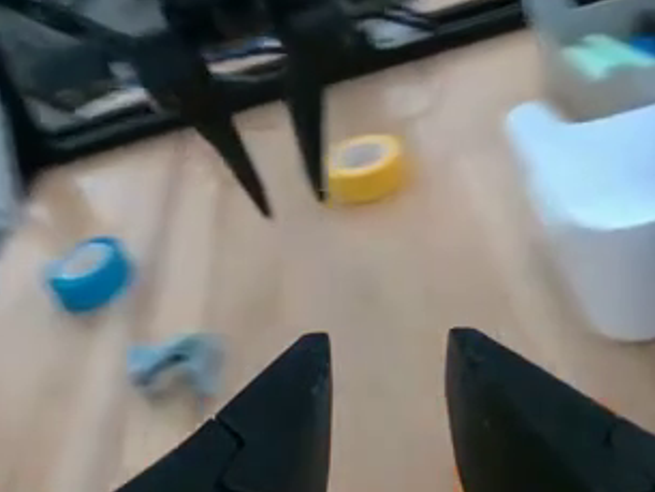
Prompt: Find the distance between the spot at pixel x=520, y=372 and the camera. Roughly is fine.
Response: About 9 cm.

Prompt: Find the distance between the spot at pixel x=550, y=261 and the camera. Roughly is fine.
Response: About 42 cm.

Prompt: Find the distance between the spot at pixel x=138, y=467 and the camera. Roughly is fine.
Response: About 38 cm.

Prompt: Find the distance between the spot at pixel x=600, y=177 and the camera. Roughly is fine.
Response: About 44 cm.

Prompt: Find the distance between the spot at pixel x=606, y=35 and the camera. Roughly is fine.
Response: About 57 cm.

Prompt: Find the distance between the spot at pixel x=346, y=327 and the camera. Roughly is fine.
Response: About 42 cm.

